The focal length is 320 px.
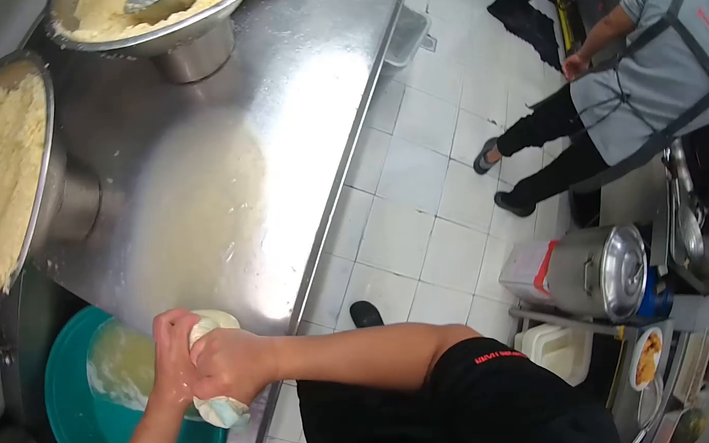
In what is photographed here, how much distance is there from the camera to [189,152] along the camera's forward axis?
44.8cm

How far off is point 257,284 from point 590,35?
1216mm

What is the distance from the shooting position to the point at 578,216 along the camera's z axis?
155.3 centimetres

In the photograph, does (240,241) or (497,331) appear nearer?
(240,241)

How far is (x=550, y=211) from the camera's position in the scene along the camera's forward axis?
1606 mm

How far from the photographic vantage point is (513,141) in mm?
1154

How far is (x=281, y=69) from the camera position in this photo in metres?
0.490

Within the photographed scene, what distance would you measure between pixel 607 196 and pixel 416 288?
1023mm

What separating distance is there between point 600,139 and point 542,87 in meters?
1.352

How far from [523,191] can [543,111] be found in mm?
468

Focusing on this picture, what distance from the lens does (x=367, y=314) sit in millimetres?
1298

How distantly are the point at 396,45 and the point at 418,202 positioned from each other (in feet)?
2.295

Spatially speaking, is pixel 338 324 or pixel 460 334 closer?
pixel 460 334

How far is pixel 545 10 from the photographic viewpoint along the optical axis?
5.845 ft

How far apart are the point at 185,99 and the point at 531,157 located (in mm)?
1702

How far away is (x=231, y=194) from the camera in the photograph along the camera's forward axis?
448mm

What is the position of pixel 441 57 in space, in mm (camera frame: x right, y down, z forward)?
(498, -934, 1572)

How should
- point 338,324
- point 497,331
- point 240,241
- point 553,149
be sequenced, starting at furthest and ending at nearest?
point 553,149
point 497,331
point 338,324
point 240,241

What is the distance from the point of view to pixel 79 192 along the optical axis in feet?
1.122

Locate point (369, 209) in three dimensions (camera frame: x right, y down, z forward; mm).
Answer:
(67, -52, 1377)

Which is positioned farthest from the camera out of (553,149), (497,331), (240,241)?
(553,149)

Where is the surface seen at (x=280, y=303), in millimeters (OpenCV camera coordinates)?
(-109, 121, 448)
